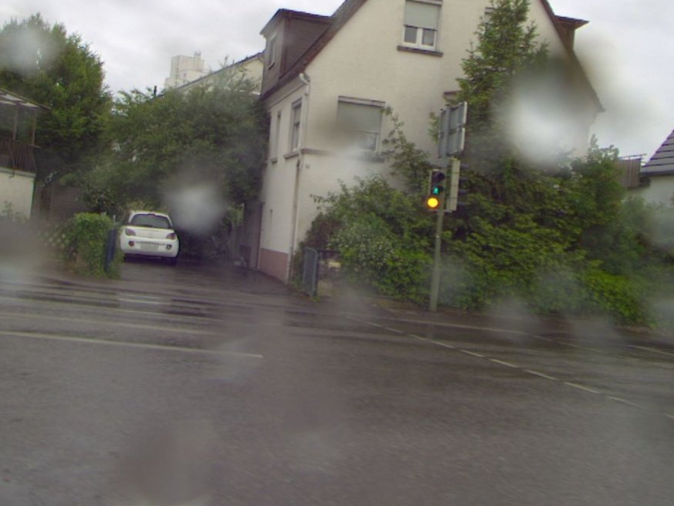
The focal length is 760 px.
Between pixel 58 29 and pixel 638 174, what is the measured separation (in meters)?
24.9

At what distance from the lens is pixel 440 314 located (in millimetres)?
17173

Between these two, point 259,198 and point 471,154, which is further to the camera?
point 259,198

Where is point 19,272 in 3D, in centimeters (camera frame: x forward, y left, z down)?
(1373, 592, 35)

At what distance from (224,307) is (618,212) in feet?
33.0

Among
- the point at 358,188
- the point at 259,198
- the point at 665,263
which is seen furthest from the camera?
the point at 259,198

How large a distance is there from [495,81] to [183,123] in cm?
962

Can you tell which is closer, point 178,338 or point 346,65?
point 178,338

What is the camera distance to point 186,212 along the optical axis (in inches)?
980

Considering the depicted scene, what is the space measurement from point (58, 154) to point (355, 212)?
17277 millimetres

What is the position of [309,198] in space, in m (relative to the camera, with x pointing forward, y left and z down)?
(19.57, 0.72, -1.37)

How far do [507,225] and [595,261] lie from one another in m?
2.62

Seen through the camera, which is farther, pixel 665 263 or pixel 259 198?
pixel 259 198

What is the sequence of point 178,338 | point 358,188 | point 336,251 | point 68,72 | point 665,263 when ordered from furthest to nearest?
point 68,72
point 665,263
point 358,188
point 336,251
point 178,338

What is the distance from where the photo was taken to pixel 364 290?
1691 centimetres

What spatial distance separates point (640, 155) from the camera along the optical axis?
32.7 metres

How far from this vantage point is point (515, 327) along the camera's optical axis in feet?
55.9

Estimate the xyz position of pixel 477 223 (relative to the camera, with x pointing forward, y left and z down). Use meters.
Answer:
(17.87, -3.17, -0.65)

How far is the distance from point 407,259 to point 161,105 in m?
10.9

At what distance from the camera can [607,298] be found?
1845 centimetres

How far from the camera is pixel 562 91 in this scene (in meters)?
18.4

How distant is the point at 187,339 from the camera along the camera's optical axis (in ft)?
30.0

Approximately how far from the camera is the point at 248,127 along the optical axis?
22971 millimetres
